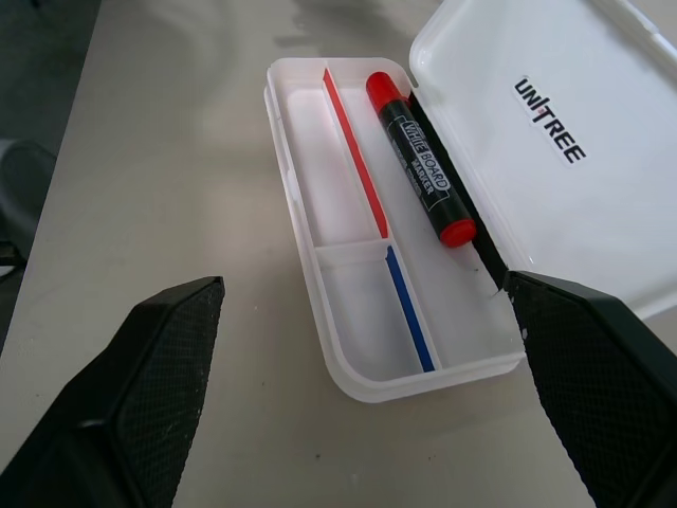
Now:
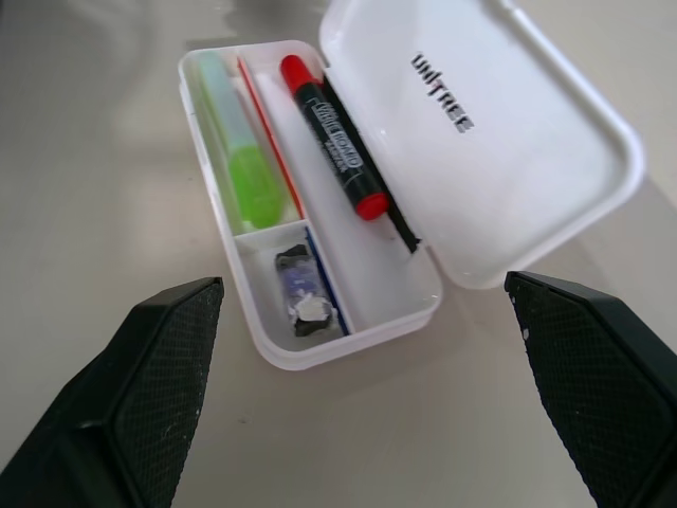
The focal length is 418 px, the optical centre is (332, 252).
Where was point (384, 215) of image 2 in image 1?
[469, 244]
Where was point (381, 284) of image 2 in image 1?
[465, 317]
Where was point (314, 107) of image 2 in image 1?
[402, 125]
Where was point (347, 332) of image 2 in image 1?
[431, 367]
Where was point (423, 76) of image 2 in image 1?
[528, 102]
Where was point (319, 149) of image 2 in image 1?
[404, 169]
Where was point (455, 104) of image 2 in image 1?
[564, 132]
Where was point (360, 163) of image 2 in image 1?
[447, 186]
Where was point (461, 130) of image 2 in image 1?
[571, 160]
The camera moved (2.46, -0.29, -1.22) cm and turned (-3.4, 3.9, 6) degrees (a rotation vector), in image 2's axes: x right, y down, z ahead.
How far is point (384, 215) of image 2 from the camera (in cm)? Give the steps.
Same point in image 1: (469, 244)
Lens distortion: small
With the camera's turn undone = (469, 244) rotated by (3.4, -3.9, -6) degrees = (436, 207)
Disparity in x = 436 - 384 = 52 px
Pixels from centre = 436 - 332 = 104 px
Depth = (focal length · move right - pixels from centre · move ahead) / disparity = (418 · 2.46 - 104 · (-1.22)) / 52 = (1028.28 - (-126.88)) / 52 = 1155.16 / 52 = 22.2 cm
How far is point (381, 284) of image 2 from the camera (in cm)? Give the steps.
Same point in image 1: (465, 317)
Lens distortion: small
With the camera's turn undone = (465, 317) rotated by (3.4, -3.9, -6) degrees = (438, 278)
Disparity in x = 438 - 381 = 57 px
Pixels from centre = 438 - 332 = 106 px
Depth = (focal length · move right - pixels from centre · move ahead) / disparity = (418 · 2.46 - 106 · (-1.22)) / 57 = (1028.28 - (-129.32)) / 57 = 1157.6 / 57 = 20.3 cm
